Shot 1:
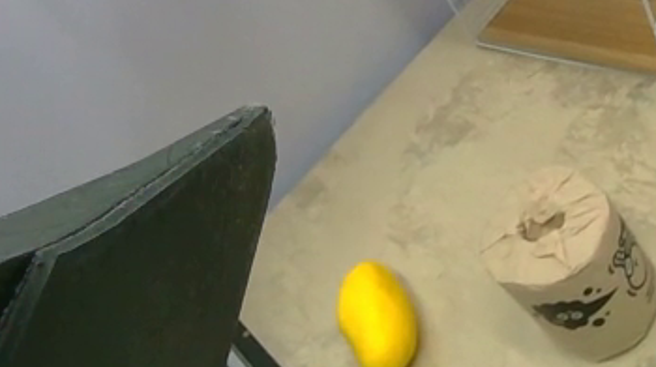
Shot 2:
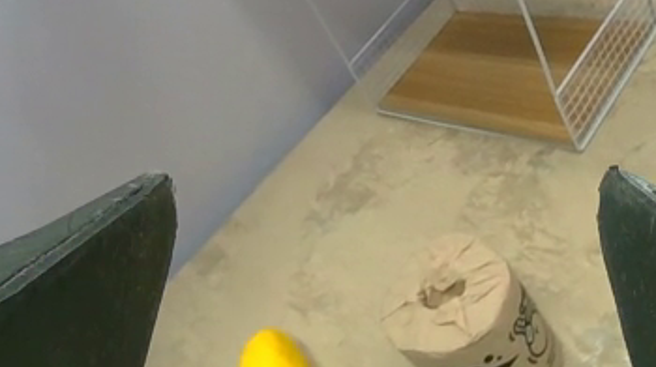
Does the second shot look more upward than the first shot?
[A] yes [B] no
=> A
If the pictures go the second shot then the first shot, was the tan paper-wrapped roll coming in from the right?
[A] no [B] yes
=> A
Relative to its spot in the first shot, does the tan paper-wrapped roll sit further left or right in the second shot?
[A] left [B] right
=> A
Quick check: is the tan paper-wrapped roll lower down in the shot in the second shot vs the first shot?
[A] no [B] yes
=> B
